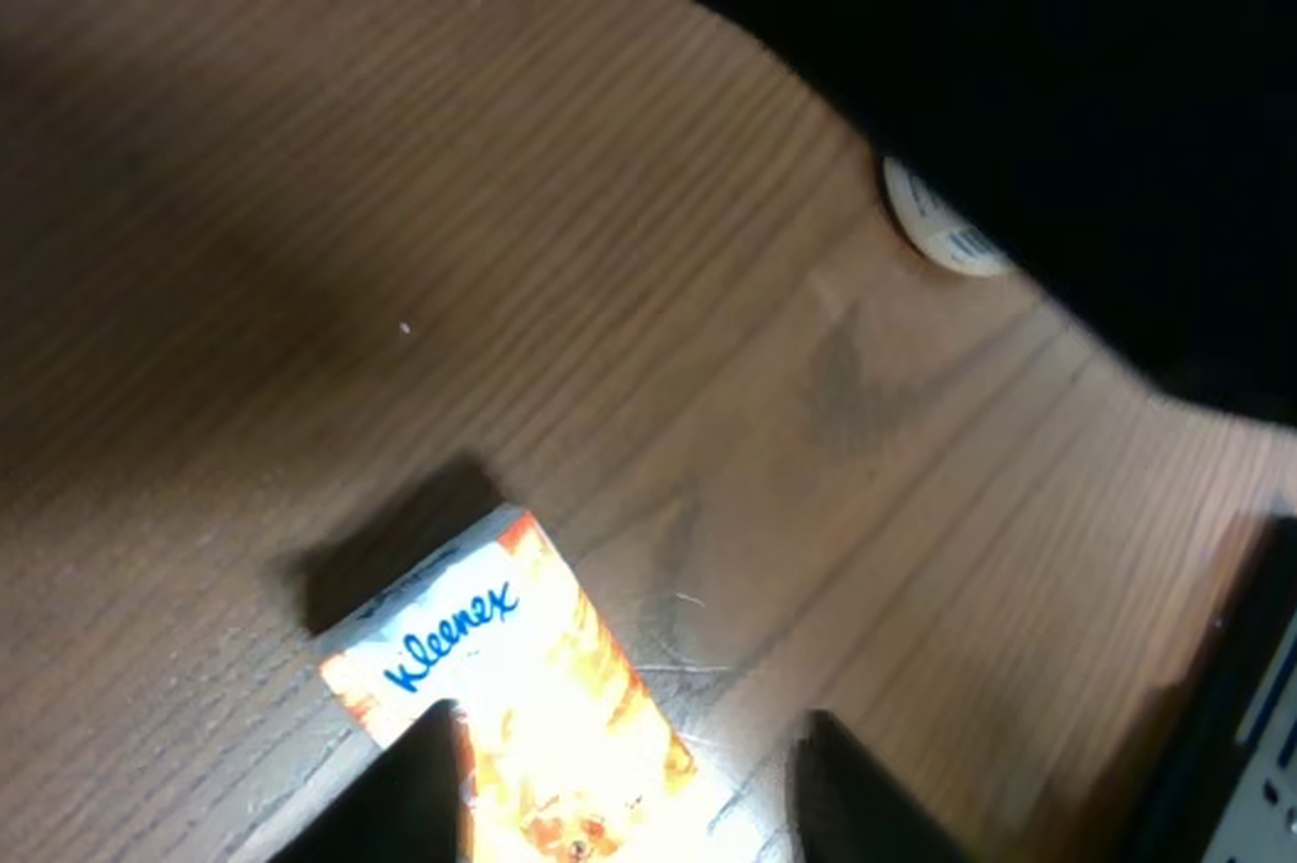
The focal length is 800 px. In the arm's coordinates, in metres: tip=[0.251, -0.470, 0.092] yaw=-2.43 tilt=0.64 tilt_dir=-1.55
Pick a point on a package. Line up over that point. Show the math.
Package: at (481, 636)
Spot straight below the gripper: (483, 614)
Gap right in the image ~ 0.000 m
Gap up in the image ~ -0.004 m
Image right, in the arm's axes = (cos(yaw), sin(yaw)) = (cos(-2.43), sin(-2.43)) = (-0.757, -0.653)
Image up, in the arm's axes = (-sin(yaw), cos(yaw)) = (0.653, -0.757)
Move = gap right * image right + gap up * image up = 0.000 * (-0.757, -0.653) + (-0.004) * (0.653, -0.757) = (-0.003, 0.003) m
New position = tip + move = (0.251, -0.470) + (-0.003, 0.003) = (0.248, -0.467) m
Distance to move = sqrt((-0.003)**2 + 0.003**2) = 0.004 m
Already lined up (within 0.02 m)? 0.004 < 0.02, so yes
